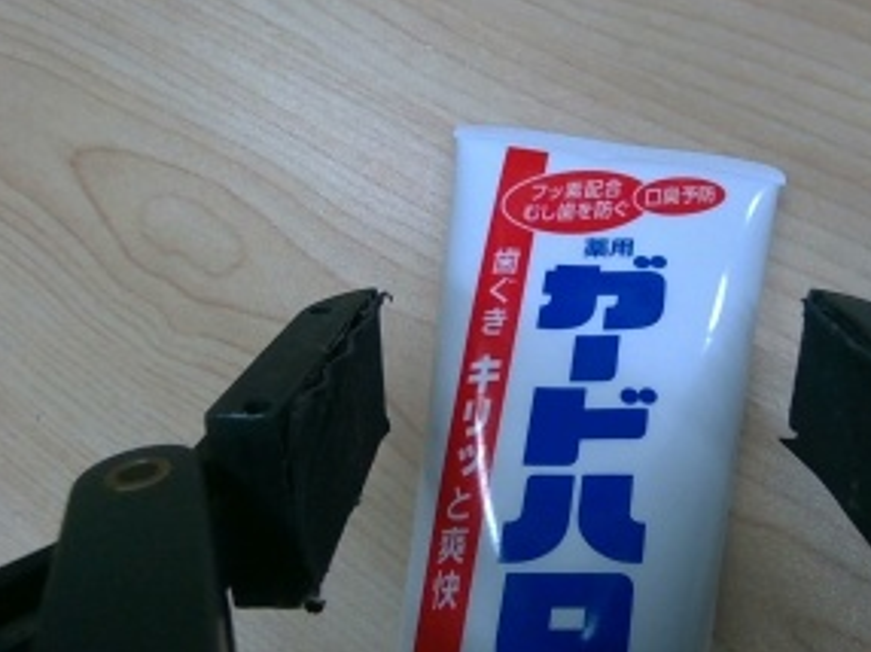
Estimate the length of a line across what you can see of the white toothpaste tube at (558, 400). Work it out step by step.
Actual size: about 4.9 cm
Edges: (435, 387), (738, 421)
Size in the image = sqrt((738 - 435)^2 + (421 - 387)^2) = 305 px
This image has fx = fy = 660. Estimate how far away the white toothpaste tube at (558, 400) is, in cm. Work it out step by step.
Depth = focal length * actual size / size in the image = 660 * 4.9 / 305 = 10.6 cm
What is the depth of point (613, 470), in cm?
10.1
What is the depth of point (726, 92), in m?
0.134
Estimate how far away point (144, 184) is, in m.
0.136
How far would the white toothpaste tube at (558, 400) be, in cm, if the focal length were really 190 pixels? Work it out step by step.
Depth = focal length * actual size / size in the image = 190 * 4.9 / 305 = 3.1 cm
